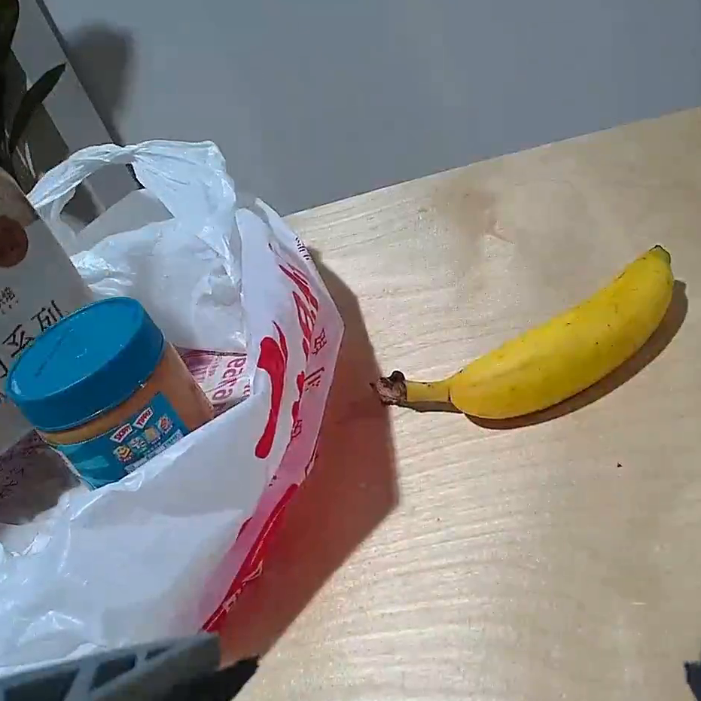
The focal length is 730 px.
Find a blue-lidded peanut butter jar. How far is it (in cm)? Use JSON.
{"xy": [108, 394], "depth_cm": 31.2}
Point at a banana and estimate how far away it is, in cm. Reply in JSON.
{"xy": [583, 342], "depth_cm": 32.4}
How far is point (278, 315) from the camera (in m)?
0.31
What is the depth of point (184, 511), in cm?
25.7
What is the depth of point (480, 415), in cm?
33.8
